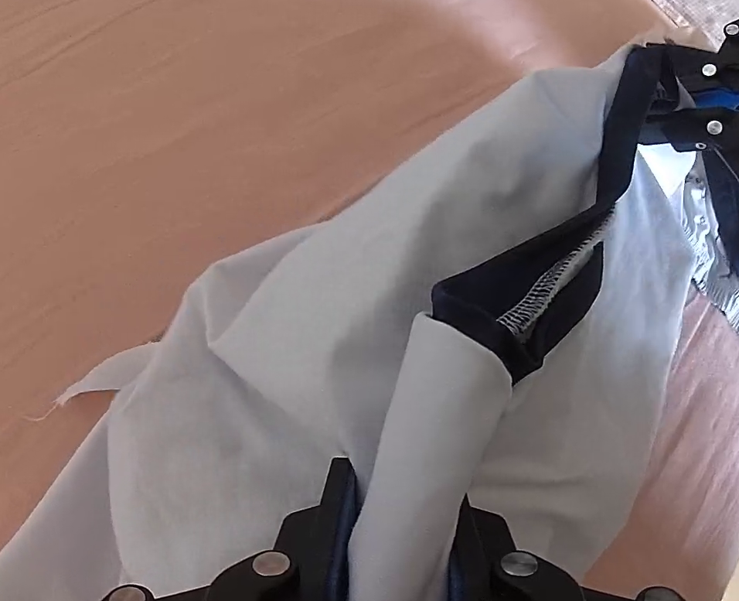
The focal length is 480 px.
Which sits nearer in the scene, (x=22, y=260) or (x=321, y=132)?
(x=22, y=260)

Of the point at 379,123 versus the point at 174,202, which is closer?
the point at 174,202

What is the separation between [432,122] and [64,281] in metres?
0.227

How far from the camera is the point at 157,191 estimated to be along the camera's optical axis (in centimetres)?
22.9

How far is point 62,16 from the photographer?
25.1 cm

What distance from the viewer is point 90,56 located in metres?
0.246

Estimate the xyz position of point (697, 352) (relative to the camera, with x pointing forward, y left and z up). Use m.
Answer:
(0.272, -0.225, -0.030)

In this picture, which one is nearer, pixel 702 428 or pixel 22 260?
pixel 22 260

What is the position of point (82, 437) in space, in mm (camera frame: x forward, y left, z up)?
(185, 133, -59)

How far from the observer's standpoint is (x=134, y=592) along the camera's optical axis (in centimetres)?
6.8

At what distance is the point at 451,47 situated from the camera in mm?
308

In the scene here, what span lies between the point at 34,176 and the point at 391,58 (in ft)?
0.764

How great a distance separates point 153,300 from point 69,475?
3.55 inches

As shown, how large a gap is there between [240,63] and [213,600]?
0.286 m

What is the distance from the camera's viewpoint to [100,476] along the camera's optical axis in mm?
167

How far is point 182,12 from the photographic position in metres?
0.270

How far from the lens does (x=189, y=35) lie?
0.265 m
